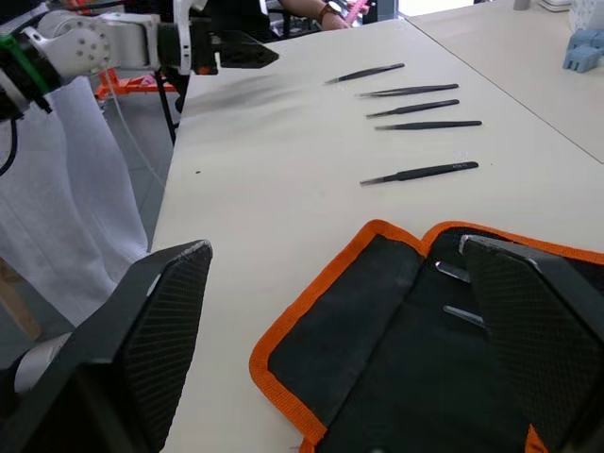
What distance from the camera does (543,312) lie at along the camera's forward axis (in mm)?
69

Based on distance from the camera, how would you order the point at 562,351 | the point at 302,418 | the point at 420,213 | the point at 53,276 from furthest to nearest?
the point at 53,276 > the point at 420,213 > the point at 302,418 > the point at 562,351

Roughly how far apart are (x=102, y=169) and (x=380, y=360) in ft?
2.857

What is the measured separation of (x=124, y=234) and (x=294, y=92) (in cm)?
71.9

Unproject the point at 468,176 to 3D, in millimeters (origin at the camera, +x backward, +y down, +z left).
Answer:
(-331, -44, -151)

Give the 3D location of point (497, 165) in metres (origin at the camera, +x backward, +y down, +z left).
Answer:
(-0.335, -0.054, -0.180)

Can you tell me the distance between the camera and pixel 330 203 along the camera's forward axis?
1.071 ft

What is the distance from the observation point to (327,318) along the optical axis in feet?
0.734

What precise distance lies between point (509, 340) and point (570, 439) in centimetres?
2.1

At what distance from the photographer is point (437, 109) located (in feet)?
1.395

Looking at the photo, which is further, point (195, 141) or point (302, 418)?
point (195, 141)

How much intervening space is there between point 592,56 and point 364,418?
1.658 ft

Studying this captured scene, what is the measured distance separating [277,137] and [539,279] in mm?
379

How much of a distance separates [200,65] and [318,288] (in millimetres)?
345

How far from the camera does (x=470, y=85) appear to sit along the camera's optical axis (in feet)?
1.505

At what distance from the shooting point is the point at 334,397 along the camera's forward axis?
0.196m

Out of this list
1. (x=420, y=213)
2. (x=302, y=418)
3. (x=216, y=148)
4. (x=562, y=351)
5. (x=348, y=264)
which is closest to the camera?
(x=562, y=351)

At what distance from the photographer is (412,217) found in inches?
11.81

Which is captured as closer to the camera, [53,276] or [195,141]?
[195,141]

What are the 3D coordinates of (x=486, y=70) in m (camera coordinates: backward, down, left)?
(-0.483, -0.205, -0.246)

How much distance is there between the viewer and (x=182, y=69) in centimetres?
44.2

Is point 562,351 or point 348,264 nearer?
point 562,351

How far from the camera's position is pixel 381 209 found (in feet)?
1.025
